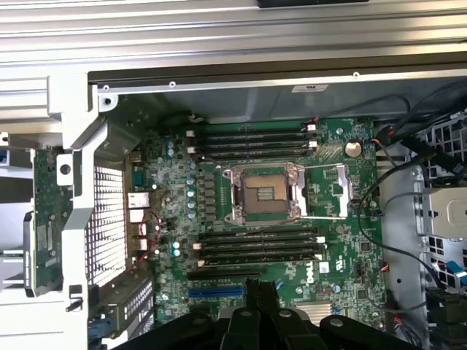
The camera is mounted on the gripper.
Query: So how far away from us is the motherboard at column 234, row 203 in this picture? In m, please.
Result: Roughly 0.36 meters
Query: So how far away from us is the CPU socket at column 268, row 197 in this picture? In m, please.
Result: Roughly 0.36 meters
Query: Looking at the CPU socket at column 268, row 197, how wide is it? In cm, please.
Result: Roughly 9 centimeters
